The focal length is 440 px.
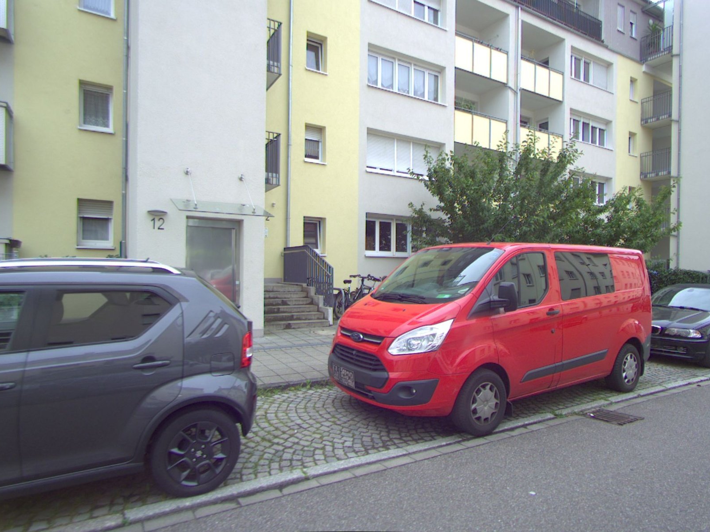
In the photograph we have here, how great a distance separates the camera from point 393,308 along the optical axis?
14.9 ft

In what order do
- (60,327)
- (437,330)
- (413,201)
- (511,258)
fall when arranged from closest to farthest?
(60,327), (437,330), (511,258), (413,201)

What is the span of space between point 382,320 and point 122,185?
7.66 metres

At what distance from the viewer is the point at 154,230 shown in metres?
7.66

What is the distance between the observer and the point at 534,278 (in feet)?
17.0

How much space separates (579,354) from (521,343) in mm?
1109

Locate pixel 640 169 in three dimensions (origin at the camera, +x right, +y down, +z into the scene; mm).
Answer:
(15121, -4932, 23213)

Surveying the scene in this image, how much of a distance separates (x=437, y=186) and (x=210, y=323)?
11209mm

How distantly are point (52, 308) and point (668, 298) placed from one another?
11.3 meters

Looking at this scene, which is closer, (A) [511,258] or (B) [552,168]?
(A) [511,258]

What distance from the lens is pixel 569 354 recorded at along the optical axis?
5.27 meters

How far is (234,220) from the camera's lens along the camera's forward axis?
8729 millimetres

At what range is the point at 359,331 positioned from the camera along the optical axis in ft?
15.1

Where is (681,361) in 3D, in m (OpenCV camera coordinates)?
(5.82, 1.63, 7.79)

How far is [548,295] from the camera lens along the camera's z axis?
16.4 feet

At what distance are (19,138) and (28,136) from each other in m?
0.18

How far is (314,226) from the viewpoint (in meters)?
14.1

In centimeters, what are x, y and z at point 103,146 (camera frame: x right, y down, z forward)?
(-618, -283, 1074)

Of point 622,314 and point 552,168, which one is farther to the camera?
point 552,168

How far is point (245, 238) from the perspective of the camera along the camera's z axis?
8498 millimetres

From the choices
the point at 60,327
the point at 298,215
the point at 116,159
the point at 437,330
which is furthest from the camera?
the point at 298,215

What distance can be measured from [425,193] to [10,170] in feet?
39.5

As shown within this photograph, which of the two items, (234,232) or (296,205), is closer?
(234,232)
